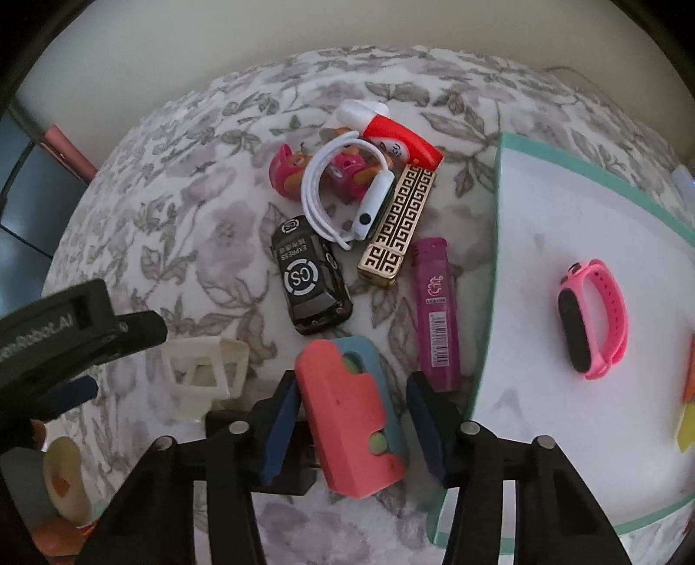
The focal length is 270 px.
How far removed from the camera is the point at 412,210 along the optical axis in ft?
0.464

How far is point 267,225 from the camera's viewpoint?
177 millimetres

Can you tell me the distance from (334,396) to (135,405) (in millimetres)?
189

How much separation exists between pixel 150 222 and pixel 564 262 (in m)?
0.367

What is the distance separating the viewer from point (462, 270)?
0.461 feet

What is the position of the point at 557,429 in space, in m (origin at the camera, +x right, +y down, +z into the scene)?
(0.110, 0.066, 0.101)

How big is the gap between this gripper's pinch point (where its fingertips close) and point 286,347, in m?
0.044

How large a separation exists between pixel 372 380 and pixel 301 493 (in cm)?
6.5

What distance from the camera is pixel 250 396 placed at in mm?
143

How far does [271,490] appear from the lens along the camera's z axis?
0.099m

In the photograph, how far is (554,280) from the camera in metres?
0.123

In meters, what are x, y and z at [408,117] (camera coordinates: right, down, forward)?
(0.049, -0.164, 0.186)

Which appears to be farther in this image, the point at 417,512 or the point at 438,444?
the point at 417,512

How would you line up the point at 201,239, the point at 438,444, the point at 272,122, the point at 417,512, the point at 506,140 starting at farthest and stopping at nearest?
1. the point at 272,122
2. the point at 201,239
3. the point at 506,140
4. the point at 417,512
5. the point at 438,444

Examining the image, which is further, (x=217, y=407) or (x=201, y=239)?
(x=201, y=239)

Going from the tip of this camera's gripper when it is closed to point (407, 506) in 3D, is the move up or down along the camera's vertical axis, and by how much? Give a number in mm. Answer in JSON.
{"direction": "down", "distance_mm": 68}

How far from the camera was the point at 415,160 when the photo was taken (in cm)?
14.9

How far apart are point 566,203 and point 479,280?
100 millimetres

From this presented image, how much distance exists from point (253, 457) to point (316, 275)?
86 mm

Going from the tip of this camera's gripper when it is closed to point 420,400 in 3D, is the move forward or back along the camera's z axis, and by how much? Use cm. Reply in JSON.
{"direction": "back", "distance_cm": 3.4}

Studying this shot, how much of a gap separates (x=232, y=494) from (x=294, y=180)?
6.31 inches

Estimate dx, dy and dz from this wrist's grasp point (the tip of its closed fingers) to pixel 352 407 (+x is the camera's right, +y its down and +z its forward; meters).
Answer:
(-0.001, 0.004, -0.028)

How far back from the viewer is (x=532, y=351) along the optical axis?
117 millimetres

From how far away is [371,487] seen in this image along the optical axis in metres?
0.090

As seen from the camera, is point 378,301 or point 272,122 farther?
point 272,122

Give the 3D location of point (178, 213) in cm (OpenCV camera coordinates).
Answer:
(-16.9, -9.1, 20.9)

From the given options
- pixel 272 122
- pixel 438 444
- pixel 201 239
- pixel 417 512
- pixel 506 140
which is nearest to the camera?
pixel 438 444
